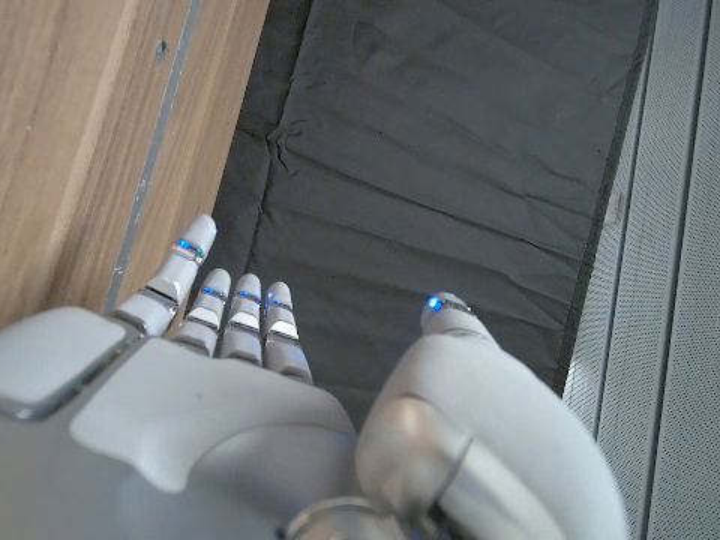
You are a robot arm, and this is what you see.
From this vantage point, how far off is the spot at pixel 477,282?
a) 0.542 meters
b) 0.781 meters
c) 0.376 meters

b

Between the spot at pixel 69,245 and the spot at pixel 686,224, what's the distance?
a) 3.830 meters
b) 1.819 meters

b

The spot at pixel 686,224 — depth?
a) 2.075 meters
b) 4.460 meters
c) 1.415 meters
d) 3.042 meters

c

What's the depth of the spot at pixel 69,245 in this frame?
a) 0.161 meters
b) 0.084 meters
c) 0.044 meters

a

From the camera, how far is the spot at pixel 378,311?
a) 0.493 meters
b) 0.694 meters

b

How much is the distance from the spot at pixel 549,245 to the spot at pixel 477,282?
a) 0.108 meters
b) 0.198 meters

b

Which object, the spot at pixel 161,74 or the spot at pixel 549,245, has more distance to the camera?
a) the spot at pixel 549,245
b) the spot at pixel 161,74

a

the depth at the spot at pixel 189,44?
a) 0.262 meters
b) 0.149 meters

a

